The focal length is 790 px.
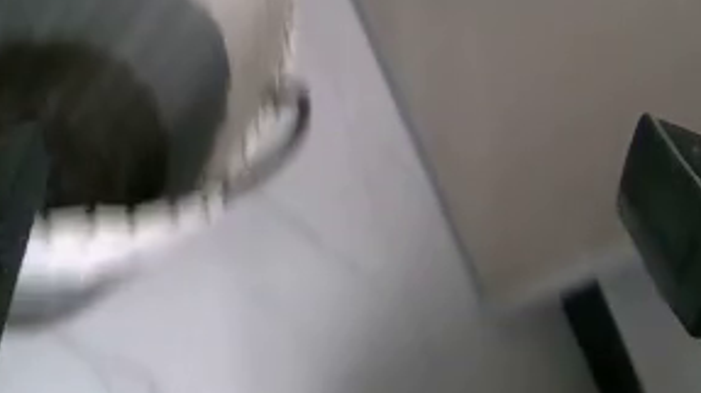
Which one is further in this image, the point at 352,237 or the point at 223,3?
the point at 352,237

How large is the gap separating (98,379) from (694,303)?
0.950 meters

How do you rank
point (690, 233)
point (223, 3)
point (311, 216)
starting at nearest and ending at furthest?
point (690, 233)
point (223, 3)
point (311, 216)

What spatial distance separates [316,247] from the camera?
1283 millimetres

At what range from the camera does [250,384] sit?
1.131 meters

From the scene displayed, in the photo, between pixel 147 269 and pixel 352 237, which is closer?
pixel 147 269

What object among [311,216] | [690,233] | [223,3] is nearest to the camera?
[690,233]

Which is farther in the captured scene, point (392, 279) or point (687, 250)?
point (392, 279)

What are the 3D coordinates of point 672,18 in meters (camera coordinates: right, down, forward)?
(0.467, -0.262, 1.192)

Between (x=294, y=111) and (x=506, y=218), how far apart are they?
0.735 metres

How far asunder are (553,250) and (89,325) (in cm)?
76.5

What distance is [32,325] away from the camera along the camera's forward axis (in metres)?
0.972

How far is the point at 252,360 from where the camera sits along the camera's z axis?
1147mm

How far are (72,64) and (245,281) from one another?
0.407 metres

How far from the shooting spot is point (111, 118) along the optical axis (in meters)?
1.051

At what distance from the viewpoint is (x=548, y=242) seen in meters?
1.368

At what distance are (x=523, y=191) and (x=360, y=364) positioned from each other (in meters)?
0.412

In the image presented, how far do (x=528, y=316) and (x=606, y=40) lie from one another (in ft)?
1.752

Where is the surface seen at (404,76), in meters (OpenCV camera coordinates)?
(0.097, -0.230, 1.527)

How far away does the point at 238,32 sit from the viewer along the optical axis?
36.38 inches

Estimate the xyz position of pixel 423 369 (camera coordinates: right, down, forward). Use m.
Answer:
(0.114, 0.284, 1.329)

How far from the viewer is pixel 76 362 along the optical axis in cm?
99.5

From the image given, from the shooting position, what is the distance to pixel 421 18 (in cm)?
149.7
